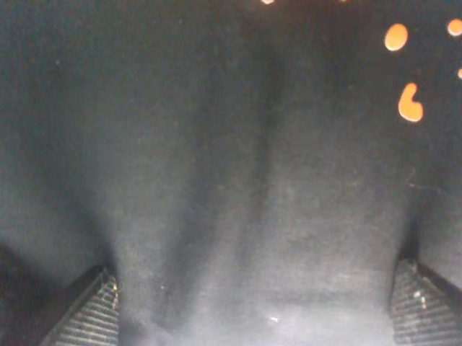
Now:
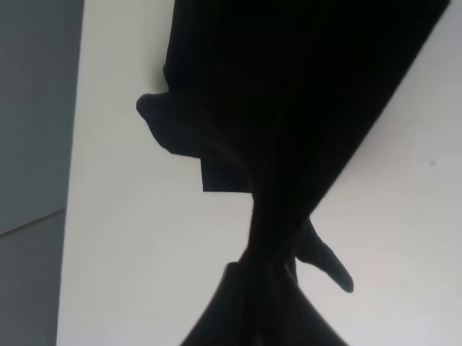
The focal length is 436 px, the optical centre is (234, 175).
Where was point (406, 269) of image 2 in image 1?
out of view
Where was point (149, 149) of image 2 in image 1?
out of view
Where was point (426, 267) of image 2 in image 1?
out of view
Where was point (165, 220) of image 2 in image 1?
out of view
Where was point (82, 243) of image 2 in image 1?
out of view
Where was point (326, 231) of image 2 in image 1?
out of view
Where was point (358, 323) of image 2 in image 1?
out of view
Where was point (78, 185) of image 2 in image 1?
out of view
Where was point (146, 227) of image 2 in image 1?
out of view
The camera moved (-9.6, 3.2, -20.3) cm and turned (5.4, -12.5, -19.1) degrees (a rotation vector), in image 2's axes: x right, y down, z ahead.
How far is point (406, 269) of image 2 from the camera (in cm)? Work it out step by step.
Match in image 1: out of view, so can't triangulate
Depth by eye ≈ 32.5 cm
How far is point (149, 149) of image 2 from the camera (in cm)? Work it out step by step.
Match in image 1: out of view, so can't triangulate
Depth by eye ≈ 37.3 cm
